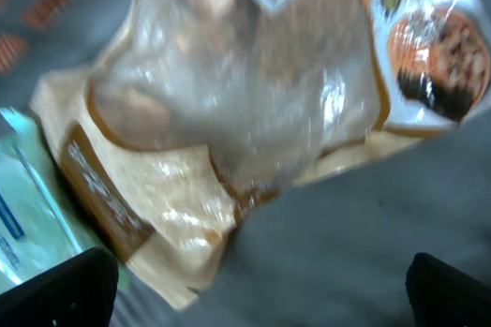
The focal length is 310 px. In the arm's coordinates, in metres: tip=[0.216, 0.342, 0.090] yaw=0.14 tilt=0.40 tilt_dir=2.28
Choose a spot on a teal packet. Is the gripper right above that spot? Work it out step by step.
Teal packet: at (25, 233)
Going straight down, the gripper lands at: (287, 207)
Error right in the picture ≈ -0.127 m
Error up in the picture ≈ -0.012 m
Picture right, in the arm's axes = (cos(yaw), sin(yaw)) = (cos(0.14), sin(0.14)) = (0.990, 0.140)
Picture up, in the arm's axes = (-sin(yaw), cos(yaw)) = (-0.140, 0.990)
Move = error right × picture right + error up × picture up = -0.127 × (0.990, 0.140) + (-0.012) × (-0.140, 0.990) = (-0.124, -0.030) m
Target = tip + move = (0.216, 0.342) + (-0.124, -0.030) = (0.092, 0.312) m
Length of the move = √((-0.124)² + (-0.030)²) = 0.128 m
Lined up (within 0.02 m)? 0.128 ≥ 0.02, so no
